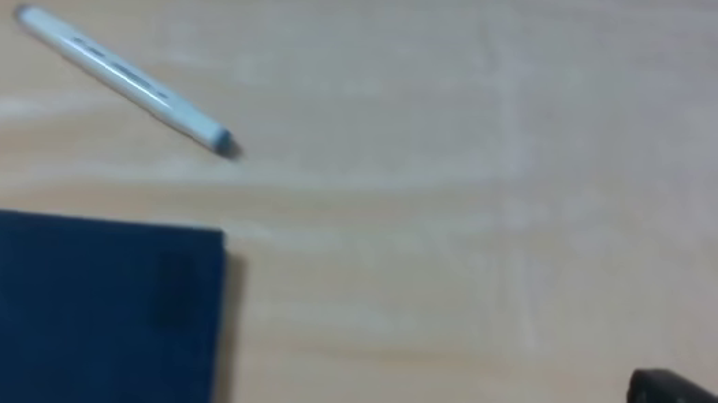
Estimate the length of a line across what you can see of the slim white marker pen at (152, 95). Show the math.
True size ≈ 15.9 cm
Edge pixels: (18, 8), (232, 148)
Apparent size = √((232 - 18)² + (148 - 8)²) = 256 px
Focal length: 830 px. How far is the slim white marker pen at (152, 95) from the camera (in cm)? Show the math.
Distance from the camera = focal length · true size / apparent size = 830 · 15.9 / 256 = 51.6 cm
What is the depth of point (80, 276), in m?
0.414
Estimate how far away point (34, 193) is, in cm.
45.2
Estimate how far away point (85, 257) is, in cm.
41.9
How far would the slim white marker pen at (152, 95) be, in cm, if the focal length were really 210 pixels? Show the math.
Distance from the camera = focal length · true size / apparent size = 210 · 15.9 / 256 = 13.0 cm
